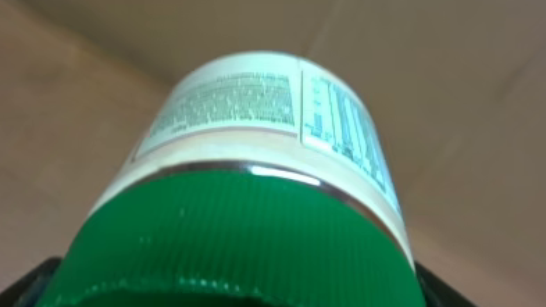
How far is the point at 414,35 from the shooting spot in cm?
34.5

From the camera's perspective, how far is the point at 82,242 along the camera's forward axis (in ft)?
0.228

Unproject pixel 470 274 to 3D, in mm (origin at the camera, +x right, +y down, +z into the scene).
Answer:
(184, 113, 449)

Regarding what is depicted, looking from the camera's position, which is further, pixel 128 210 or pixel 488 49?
pixel 488 49

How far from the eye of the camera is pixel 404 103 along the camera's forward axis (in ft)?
1.296

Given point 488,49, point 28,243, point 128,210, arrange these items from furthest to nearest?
point 28,243, point 488,49, point 128,210

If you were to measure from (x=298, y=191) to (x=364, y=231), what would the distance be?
0.012 m

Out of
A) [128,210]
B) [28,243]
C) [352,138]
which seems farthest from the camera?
[28,243]

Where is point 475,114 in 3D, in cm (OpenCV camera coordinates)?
(16.2, -3.2, 37.3)

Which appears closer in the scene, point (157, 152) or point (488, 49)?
point (157, 152)

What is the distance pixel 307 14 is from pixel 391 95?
100 millimetres

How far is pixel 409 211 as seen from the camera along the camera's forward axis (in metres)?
0.475

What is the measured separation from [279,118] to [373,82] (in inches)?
12.77

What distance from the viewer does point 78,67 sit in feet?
1.539

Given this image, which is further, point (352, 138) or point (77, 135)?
point (77, 135)

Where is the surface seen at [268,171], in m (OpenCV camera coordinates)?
(-0.001, 0.003, 0.073)

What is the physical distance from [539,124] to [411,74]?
10.0 cm

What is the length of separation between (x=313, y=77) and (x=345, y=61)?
29.5 centimetres

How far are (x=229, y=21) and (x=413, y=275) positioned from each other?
36.7 centimetres

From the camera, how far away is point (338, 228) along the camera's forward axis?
2.71 inches

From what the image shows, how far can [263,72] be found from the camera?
100mm

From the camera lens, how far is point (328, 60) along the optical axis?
1.297ft

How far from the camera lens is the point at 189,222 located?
0.205 ft
